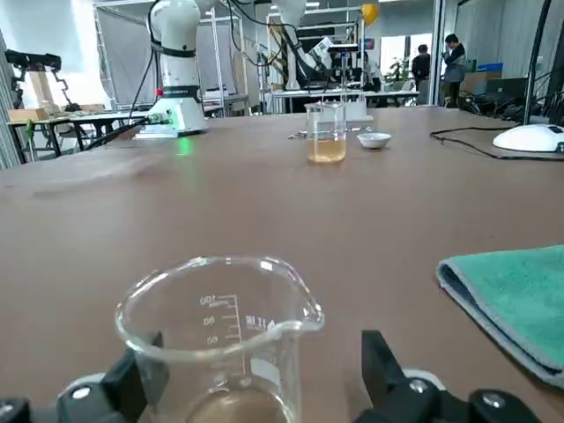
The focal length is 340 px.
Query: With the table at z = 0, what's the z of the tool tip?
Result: The tips are 0.029 metres up.
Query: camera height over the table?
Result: The camera is at 0.134 metres.
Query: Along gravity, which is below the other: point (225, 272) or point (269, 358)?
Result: It's point (269, 358).
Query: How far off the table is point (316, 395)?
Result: Its height is 0.000 metres.
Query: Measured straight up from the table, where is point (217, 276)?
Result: Its height is 0.063 metres.
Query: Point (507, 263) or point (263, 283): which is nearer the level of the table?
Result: It's point (507, 263).
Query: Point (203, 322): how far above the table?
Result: It's 0.043 metres up.
